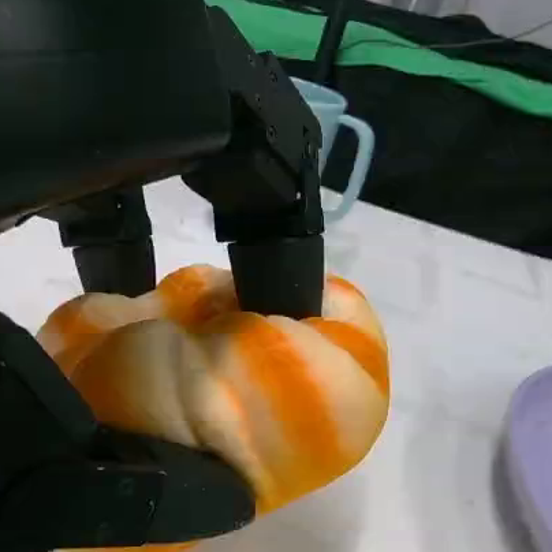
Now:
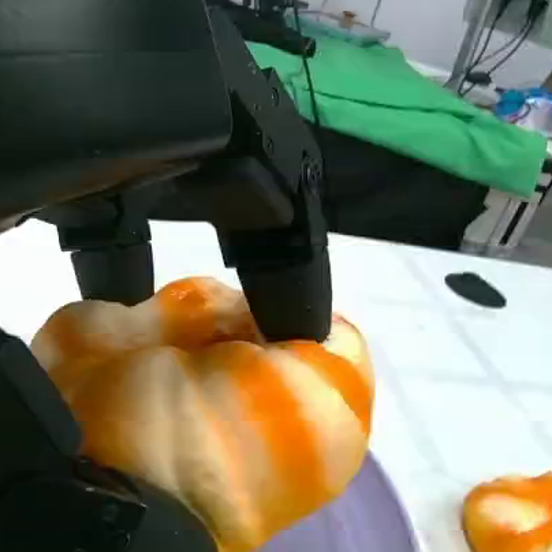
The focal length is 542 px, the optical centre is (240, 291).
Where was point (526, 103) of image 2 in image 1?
out of view
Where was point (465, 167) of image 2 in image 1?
out of view
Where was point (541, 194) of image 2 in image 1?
out of view
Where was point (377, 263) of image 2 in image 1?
out of view
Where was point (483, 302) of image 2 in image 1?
out of view
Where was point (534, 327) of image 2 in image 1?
out of view
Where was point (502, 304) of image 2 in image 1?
out of view
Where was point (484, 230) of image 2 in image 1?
out of view
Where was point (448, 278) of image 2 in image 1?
out of view
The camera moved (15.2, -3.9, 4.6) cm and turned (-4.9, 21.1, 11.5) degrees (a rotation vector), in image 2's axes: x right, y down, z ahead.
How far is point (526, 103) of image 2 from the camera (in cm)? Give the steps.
Match in image 1: out of view, so can't triangulate
Estimated depth ≈ 96.3 cm
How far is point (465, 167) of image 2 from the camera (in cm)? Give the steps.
Match in image 1: out of view, so can't triangulate
Estimated depth ≈ 68.8 cm
